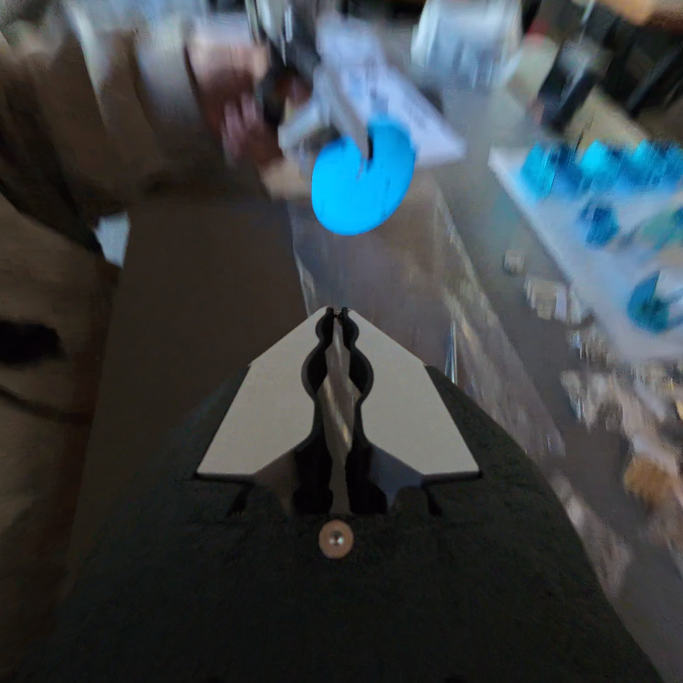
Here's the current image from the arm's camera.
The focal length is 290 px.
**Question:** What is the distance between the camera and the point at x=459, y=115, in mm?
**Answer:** 441 mm

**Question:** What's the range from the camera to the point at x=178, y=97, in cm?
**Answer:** 24.7 cm

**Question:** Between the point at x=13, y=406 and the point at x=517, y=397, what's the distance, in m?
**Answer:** 0.347 m

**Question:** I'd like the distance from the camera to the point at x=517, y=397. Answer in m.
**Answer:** 0.236 m

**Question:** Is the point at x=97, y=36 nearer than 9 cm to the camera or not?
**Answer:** Nope

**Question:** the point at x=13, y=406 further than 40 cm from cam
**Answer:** Nope

